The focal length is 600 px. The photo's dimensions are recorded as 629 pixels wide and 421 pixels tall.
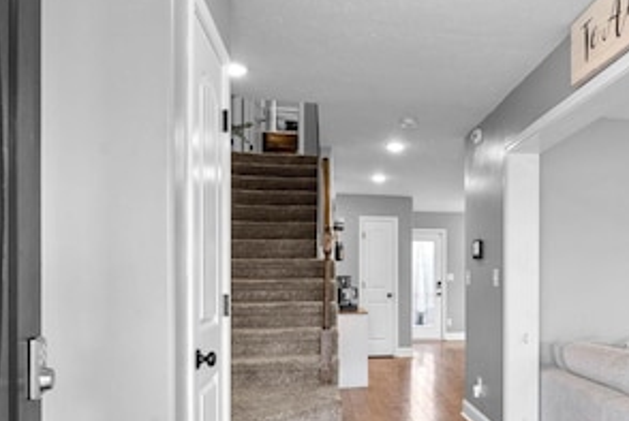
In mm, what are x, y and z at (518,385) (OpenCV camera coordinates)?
(1407, 1209, 3833)

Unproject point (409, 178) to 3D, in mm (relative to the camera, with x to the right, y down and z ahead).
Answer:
(1329, -422, 8072)

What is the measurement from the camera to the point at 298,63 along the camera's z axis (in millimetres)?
3890

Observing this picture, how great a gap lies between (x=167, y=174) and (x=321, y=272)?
3.53 metres

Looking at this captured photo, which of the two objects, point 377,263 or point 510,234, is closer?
point 510,234

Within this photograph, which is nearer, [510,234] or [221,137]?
[221,137]

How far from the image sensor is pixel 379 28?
3256 millimetres

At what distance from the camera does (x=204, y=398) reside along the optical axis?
2188mm

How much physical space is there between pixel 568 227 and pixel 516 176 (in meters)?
0.63

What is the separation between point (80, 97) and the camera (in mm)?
1849

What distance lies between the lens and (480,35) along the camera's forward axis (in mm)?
3223

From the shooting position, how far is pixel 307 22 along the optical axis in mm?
3269

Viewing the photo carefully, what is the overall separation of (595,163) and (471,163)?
1182mm

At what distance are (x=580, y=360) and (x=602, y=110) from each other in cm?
161

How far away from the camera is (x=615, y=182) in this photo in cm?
429

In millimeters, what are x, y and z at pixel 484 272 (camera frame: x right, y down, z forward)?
(1358, 492, 4550)

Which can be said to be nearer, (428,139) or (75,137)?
(75,137)

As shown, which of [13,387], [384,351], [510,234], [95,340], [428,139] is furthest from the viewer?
[384,351]

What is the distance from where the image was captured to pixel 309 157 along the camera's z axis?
19.6ft

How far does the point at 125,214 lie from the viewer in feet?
5.93

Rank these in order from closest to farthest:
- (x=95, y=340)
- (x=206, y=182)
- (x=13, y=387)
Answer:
(x=13, y=387), (x=95, y=340), (x=206, y=182)

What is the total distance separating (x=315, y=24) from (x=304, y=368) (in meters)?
2.28

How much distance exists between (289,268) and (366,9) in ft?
8.91
